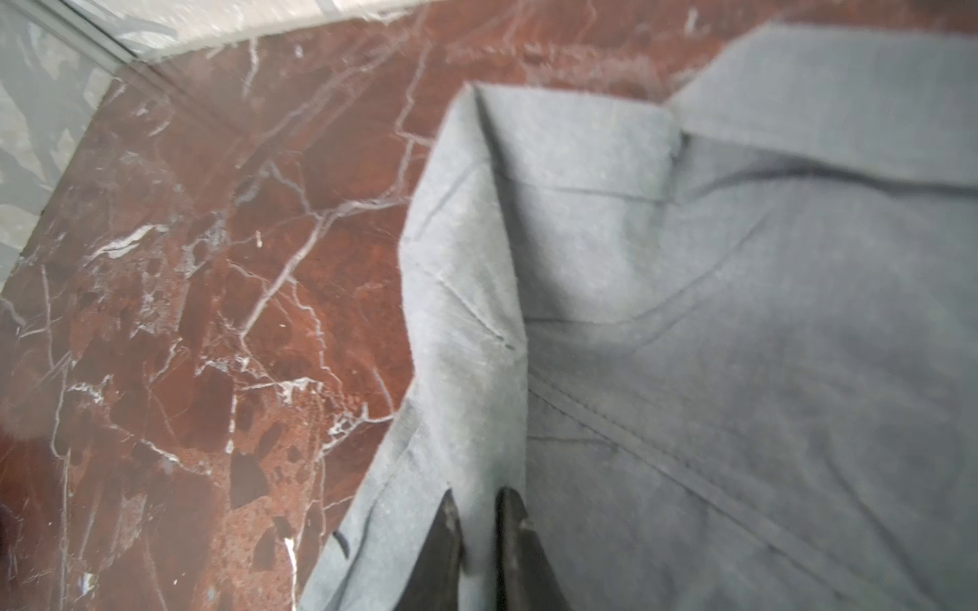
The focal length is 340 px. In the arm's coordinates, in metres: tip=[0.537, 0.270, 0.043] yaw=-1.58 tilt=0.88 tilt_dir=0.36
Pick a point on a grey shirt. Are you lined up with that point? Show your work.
Grey shirt: at (690, 278)
Where the gripper would land if it went straight down: (505, 490)
Error right in the image ≈ 0.064 m
Error up in the image ≈ 0.055 m
Image right, in the arm's axes = (cos(yaw), sin(yaw)) = (cos(-1.58), sin(-1.58)) = (-0.009, -1.000)
Image up, in the arm's axes = (-sin(yaw), cos(yaw)) = (1.000, -0.009)
Move = error right · image right + error up · image up = 0.064 · (-0.009, -1.000) + 0.055 · (1.000, -0.009) = (0.054, -0.064) m
New position = tip + move = (0.537, 0.270) + (0.054, -0.064) = (0.591, 0.206) m
Distance to move = √(0.054² + (-0.064)²) = 0.084 m
Lined up (within 0.02 m)? 0.084 ≥ 0.02, so no
